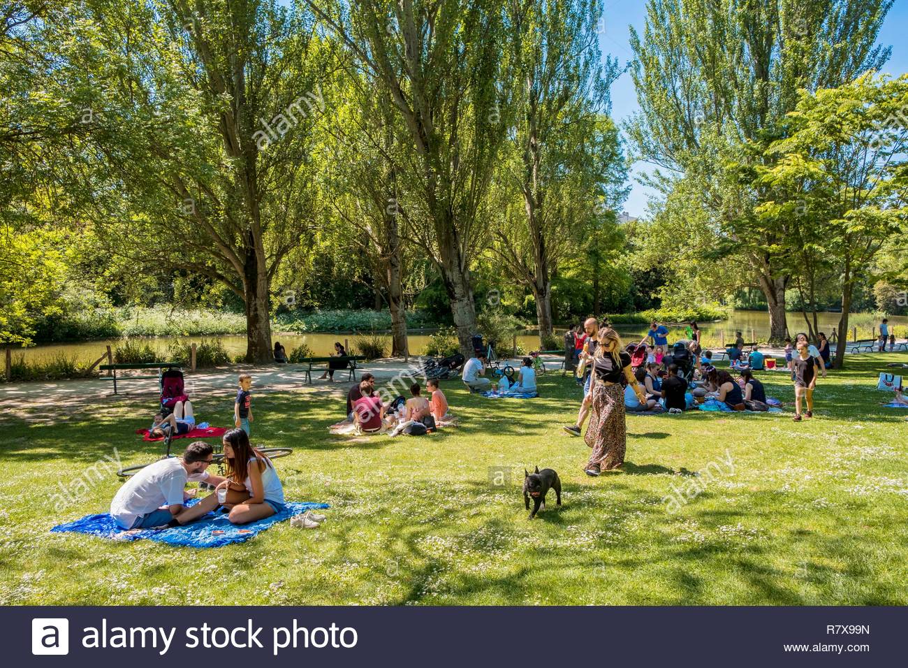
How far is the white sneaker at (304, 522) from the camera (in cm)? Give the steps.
Edge pixels: (290, 519), (319, 524)
Actual size parallel to the image plane: about 27.9 cm
Apparent size = sqrt((319 - 290)^2 + (524 - 519)^2) = 29 px
Focal length: about 580 px
Depth = focal length * actual size / apparent size = 580 * 27.9 / 29 = 558.0 cm
